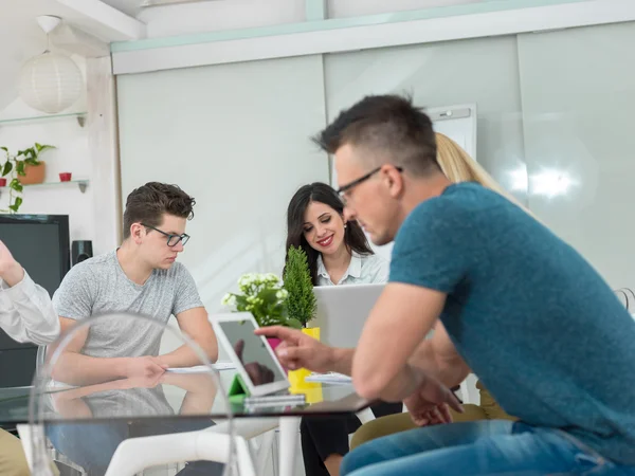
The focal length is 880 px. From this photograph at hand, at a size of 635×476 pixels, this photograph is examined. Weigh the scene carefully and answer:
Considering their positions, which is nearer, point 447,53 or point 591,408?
point 591,408

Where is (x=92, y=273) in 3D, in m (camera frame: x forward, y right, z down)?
(3.03, -0.78, 0.12)

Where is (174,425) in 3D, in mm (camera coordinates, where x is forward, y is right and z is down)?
(2197, -359, 471)

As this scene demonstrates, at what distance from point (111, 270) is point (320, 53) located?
2640 millimetres

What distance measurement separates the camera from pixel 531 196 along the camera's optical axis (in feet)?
16.5

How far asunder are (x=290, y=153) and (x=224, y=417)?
3971 mm

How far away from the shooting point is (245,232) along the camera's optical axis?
5395 millimetres

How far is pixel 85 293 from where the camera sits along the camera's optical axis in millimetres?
2980

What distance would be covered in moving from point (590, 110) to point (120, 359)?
3.36 meters

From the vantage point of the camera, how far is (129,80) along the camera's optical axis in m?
5.59

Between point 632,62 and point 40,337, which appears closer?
point 40,337

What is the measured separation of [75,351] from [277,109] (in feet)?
9.38

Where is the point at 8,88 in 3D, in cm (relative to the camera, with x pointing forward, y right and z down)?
(567, -199, -97)

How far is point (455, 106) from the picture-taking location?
500 cm

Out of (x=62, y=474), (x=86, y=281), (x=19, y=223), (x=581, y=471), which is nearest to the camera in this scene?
(x=581, y=471)

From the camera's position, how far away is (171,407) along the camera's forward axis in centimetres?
163

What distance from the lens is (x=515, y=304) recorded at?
146cm

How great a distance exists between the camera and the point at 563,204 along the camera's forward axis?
16.3 feet

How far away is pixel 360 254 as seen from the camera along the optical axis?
3709mm

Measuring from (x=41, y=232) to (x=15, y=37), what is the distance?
3.86 ft

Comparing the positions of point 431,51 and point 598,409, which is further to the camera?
point 431,51

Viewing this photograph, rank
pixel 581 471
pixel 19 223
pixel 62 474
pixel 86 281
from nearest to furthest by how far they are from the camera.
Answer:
pixel 581 471 → pixel 62 474 → pixel 86 281 → pixel 19 223

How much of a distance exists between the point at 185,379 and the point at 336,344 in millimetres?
565
